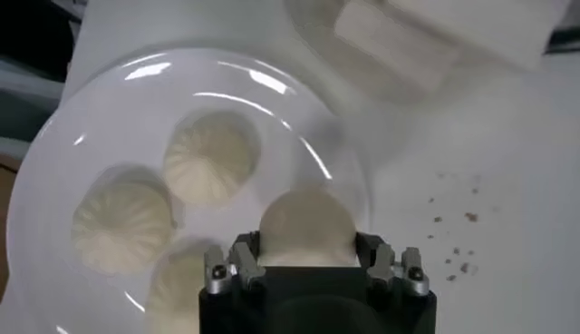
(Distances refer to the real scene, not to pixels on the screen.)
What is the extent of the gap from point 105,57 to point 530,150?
18.76 inches

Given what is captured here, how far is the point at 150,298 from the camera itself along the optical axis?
0.809 feet

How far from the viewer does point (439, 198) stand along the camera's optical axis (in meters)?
0.326

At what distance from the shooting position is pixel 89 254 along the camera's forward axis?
9.24 inches

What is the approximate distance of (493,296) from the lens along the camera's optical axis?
1.059 ft

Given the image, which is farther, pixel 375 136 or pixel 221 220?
pixel 375 136

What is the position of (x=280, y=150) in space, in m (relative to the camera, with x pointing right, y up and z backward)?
(-0.013, 0.018, -0.301)

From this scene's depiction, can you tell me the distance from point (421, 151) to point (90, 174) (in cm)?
33.7

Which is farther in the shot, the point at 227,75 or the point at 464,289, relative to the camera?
the point at 464,289

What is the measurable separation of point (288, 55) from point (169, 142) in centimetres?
15.2

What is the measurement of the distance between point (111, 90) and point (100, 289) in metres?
0.184

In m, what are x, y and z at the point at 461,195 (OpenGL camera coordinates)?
(0.188, -0.030, -0.329)

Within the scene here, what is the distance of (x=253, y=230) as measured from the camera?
0.973 ft

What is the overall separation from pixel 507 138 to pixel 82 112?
44.5 cm

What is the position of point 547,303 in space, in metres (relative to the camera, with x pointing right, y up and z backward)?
(0.284, -0.151, -0.329)

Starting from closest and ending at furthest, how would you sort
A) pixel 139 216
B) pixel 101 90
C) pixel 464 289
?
pixel 139 216 → pixel 101 90 → pixel 464 289

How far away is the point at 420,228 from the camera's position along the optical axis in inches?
12.62

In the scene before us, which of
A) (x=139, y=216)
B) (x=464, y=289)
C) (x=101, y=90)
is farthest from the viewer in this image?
(x=464, y=289)

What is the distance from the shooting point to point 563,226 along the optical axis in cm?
33.9

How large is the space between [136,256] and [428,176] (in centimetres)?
29.7

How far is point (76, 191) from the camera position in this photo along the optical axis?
271mm

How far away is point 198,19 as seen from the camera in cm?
30.8
